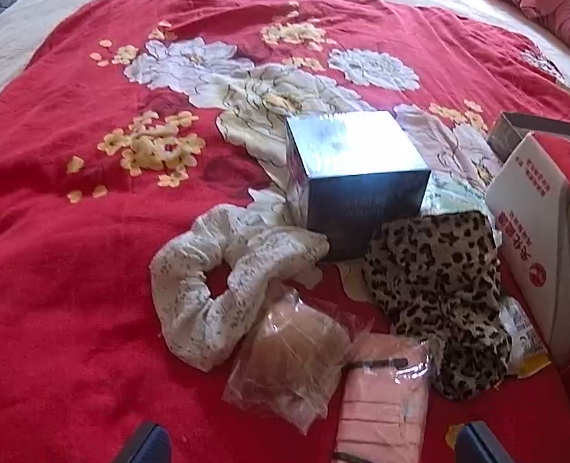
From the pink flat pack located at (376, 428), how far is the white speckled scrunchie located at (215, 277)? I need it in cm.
~12.5 cm
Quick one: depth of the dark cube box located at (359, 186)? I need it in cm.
~22.7 cm
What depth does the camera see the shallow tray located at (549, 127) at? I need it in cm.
~38.4 cm
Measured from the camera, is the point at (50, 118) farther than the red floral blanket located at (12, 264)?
yep
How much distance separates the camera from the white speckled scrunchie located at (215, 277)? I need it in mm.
~234 mm
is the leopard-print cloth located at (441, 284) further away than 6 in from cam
yep
